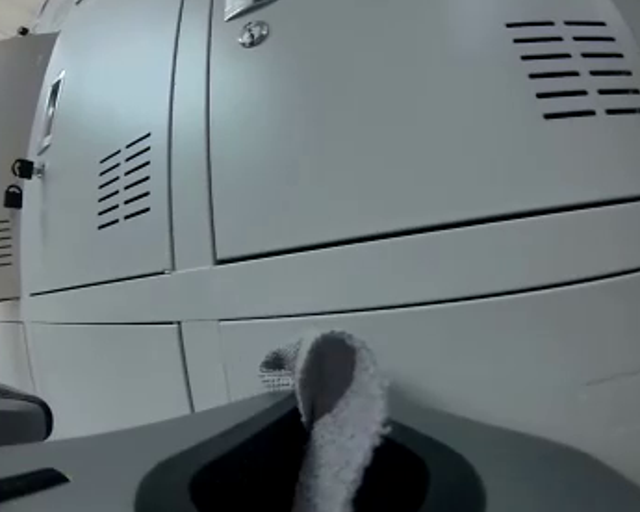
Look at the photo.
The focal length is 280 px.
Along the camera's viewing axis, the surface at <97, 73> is 204 mm out.
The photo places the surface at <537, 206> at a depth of 99 mm.
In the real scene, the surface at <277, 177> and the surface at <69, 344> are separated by 240 mm, point to point.
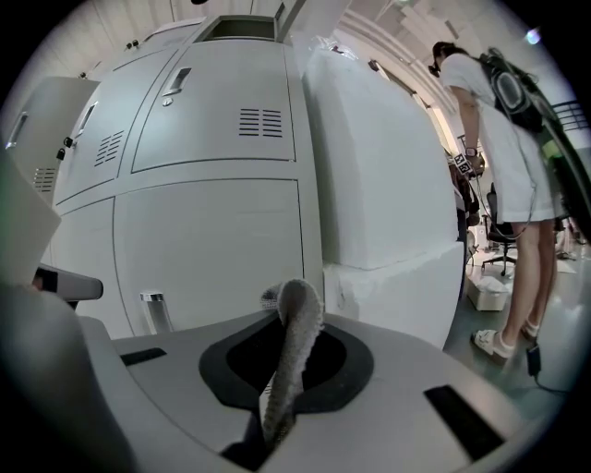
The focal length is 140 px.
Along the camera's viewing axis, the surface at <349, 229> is 189 mm out.
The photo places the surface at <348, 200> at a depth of 185 mm.
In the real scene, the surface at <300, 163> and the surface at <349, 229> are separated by 122 mm, point to point.
